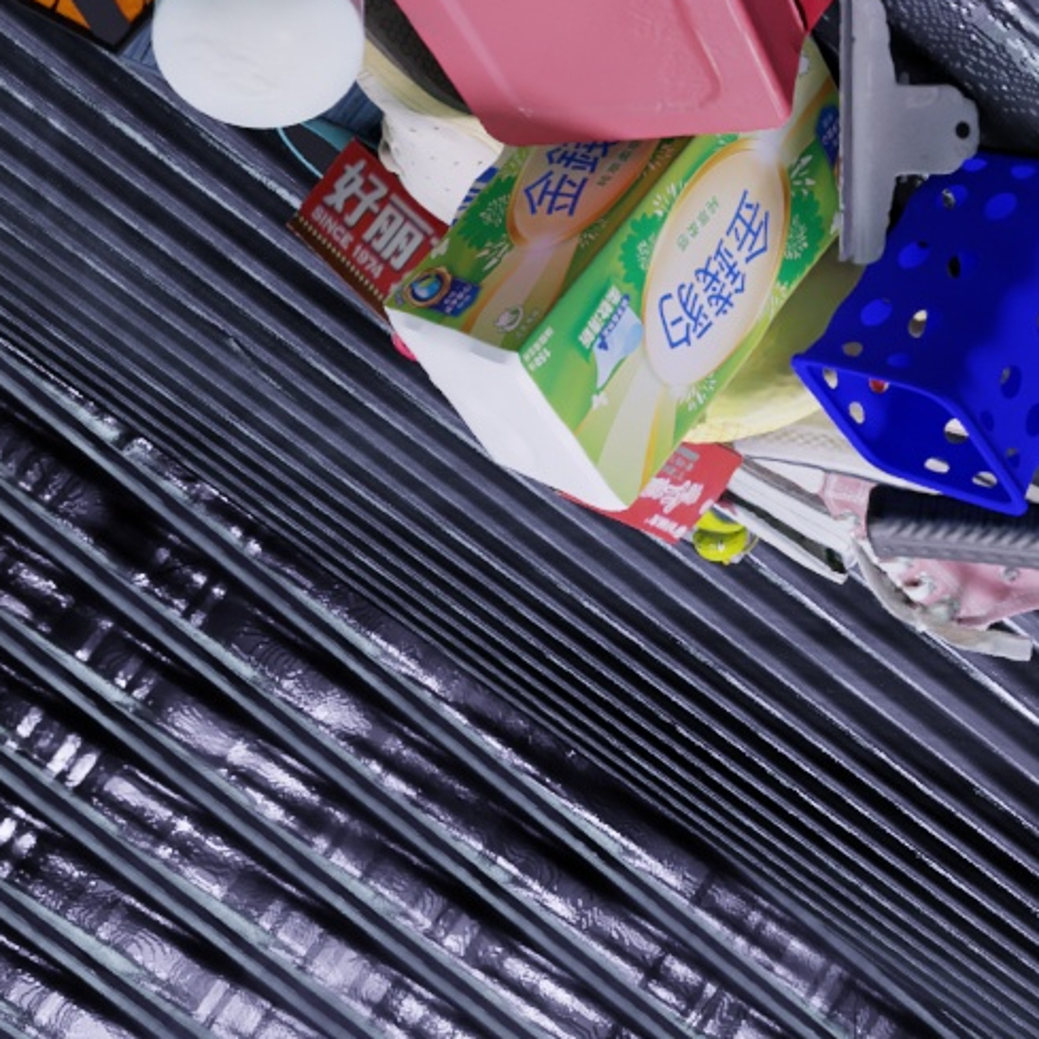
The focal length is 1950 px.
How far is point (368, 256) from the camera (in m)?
0.935
